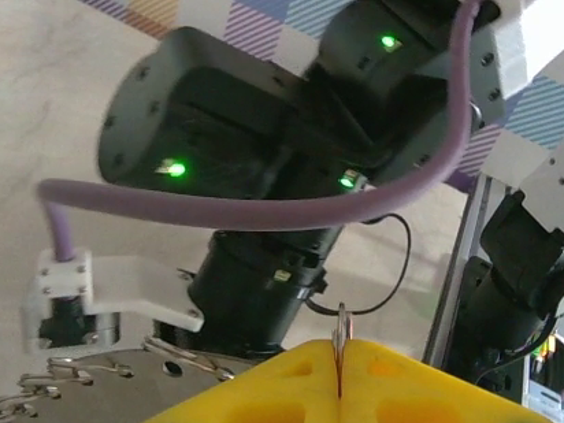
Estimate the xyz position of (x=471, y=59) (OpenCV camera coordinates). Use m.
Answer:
(0.078, -0.063, 0.212)

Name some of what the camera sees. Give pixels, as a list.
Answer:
- thin keyring (342, 321)

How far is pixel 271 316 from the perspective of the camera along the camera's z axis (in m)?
0.261

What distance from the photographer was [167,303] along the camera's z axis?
25.5 cm

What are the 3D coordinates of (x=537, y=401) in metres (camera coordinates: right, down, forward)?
(0.222, 0.166, 0.459)

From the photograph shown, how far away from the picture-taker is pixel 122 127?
220 mm

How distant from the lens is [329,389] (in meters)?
0.075

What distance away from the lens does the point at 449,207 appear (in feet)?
2.185

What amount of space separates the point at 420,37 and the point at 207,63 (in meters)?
0.086

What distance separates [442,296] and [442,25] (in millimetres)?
374

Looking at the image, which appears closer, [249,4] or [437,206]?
[437,206]

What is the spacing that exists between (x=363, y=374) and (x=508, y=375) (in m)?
0.441

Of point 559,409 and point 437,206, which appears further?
point 437,206

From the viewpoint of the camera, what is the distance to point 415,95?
210 mm

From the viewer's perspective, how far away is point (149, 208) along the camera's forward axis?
0.151 meters

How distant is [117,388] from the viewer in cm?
23.1

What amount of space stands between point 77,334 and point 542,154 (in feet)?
2.166

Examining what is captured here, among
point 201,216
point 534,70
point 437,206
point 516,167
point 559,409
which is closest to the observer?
point 201,216
